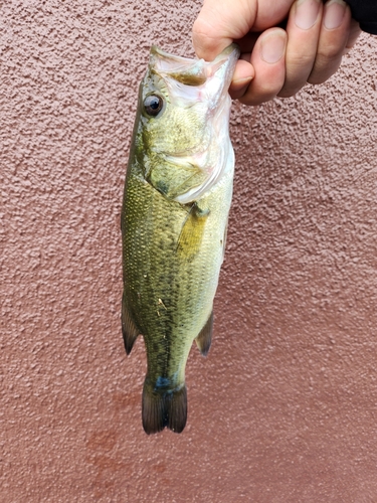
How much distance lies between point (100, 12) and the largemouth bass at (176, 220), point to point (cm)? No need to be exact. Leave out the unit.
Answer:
23
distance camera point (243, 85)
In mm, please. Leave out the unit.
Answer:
466
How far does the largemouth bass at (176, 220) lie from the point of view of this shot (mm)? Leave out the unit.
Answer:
483
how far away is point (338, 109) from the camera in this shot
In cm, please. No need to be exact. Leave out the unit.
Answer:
60
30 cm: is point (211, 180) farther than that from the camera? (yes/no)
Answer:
Yes.
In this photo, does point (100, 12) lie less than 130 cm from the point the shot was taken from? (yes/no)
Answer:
Yes.
